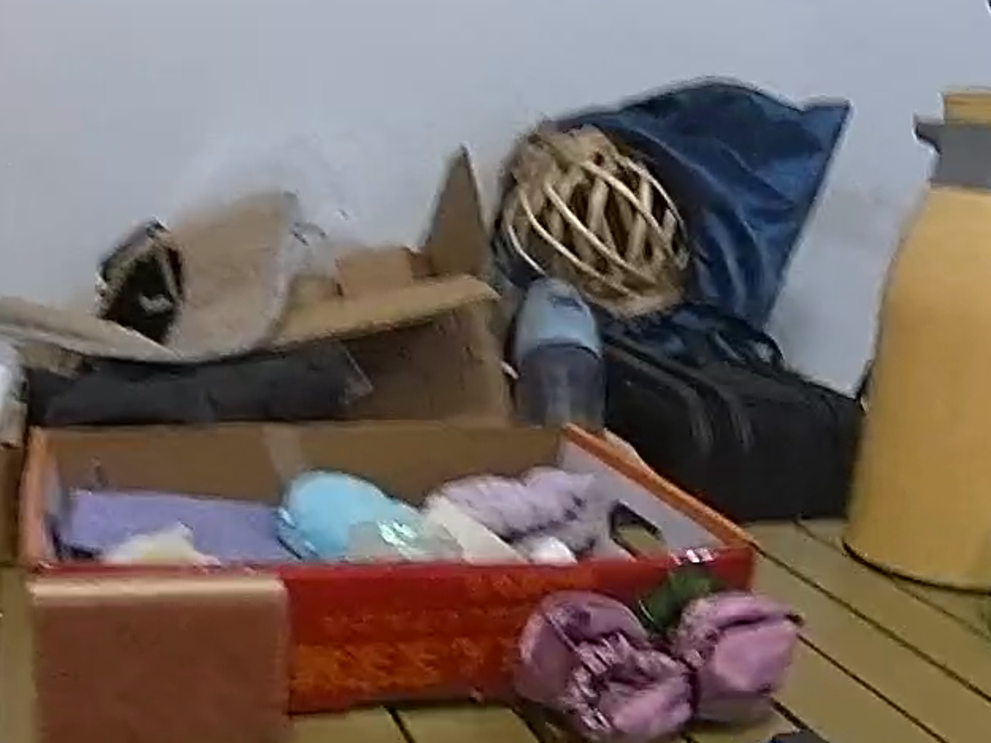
The distance between the lens and the red cardboard box seen at [371, 629] is 48.2 centimetres.
At its longest, the purple satin bow scrunchie seen at [592, 666] measures roughly 7.8 centimetres.
The camera is separated from the purple satin bow scrunchie seen at [592, 666] by 47.0 centimetres.
